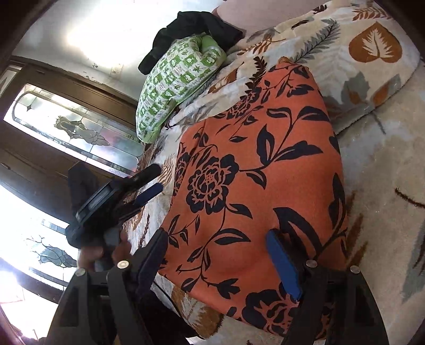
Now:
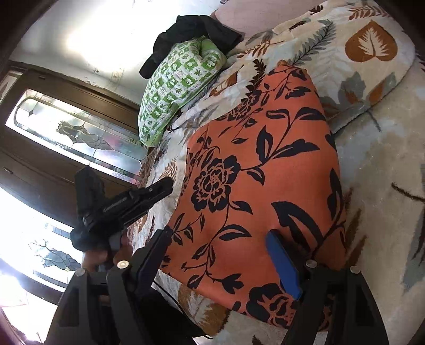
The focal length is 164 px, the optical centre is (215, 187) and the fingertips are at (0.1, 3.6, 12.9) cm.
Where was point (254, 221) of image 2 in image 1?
[253, 225]
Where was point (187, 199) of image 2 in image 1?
[182, 200]
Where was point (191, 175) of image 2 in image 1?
[185, 173]
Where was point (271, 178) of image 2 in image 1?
[272, 182]
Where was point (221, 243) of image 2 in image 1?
[217, 247]
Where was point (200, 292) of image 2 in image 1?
[194, 296]
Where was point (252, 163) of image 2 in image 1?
[252, 164]
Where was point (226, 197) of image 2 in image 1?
[223, 198]
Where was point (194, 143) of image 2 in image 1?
[189, 139]
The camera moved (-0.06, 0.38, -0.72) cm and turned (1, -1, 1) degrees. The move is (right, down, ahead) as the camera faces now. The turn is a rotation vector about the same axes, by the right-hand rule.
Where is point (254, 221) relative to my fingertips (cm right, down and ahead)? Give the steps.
In image 1: (253, 225)
Lens distortion: small
Corrected for the turn = (253, 225) rotated by (-1, 1, -1) degrees = (257, 227)
Disparity in y = 227 − 221 = 6 px, too small to triangulate
Estimated depth ≈ 12.5 cm
Right of the camera ≈ 3.1 cm
Down from the camera ≈ 2.7 cm
Offset = (right, down, depth) − fingertips = (3.1, 2.7, 12.5) − (0.1, 3.6, 12.9) = (3.0, -0.9, -0.4) cm
Would the fingertips close on that exact spot? maybe
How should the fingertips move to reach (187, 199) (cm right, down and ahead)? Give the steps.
In image 1: (182, 200)
Lens distortion: small
Corrected for the turn = (182, 200) rotated by (-1, 1, -1) degrees = (185, 203)
Disparity in y = 203 − 199 = 4 px, too small to triangulate
Estimated depth ≈ 22.5 cm
Right of the camera = (x − centre x) × depth ÷ focal length = (187 − 215) × 22.5 ÷ 164 = -3.8 cm
Down from the camera = (y − centre y) × depth ÷ focal length = (199 − 187) × 22.5 ÷ 164 = 1.6 cm
Offset = (right, down, depth) − fingertips = (-3.8, 1.6, 22.5) − (0.1, 3.6, 12.9) = (-3.9, -2.0, 9.6) cm
Would the fingertips close on that exact spot? no
